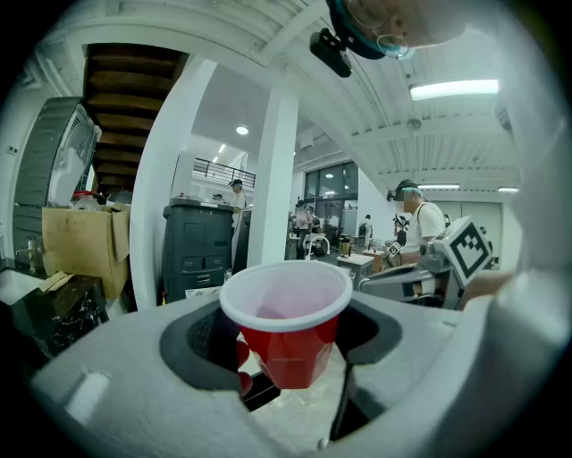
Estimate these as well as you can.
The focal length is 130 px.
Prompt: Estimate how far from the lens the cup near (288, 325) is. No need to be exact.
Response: Around 6 centimeters

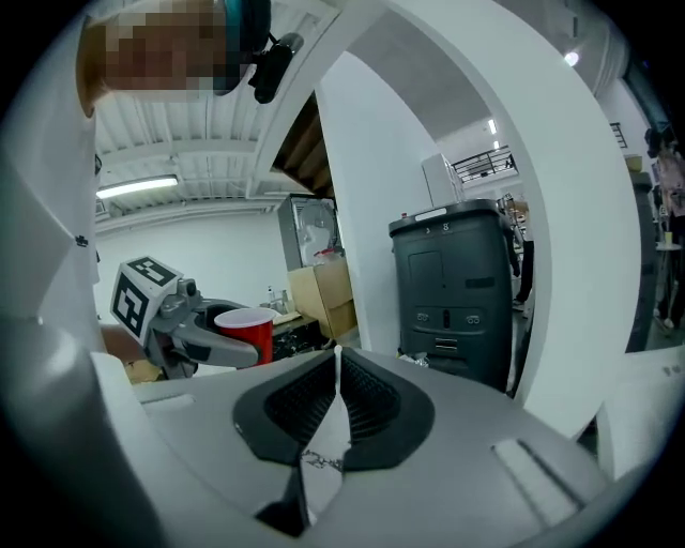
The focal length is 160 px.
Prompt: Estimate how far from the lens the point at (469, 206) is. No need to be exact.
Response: Around 50 centimeters

